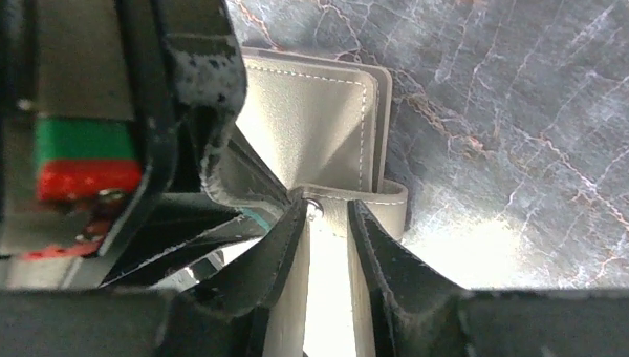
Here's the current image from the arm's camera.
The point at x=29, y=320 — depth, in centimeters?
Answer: 3.4
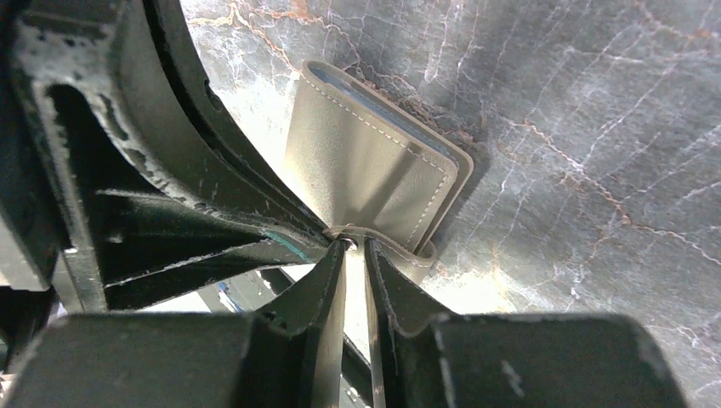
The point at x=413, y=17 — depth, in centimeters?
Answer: 12.1
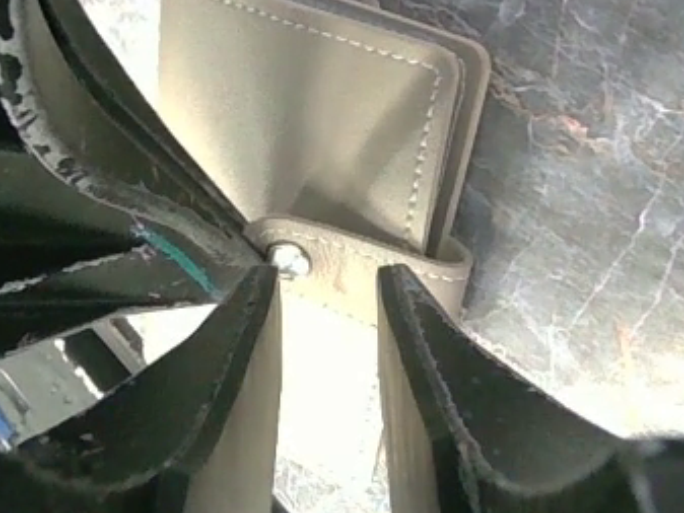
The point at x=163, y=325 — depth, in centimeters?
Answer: 25.3
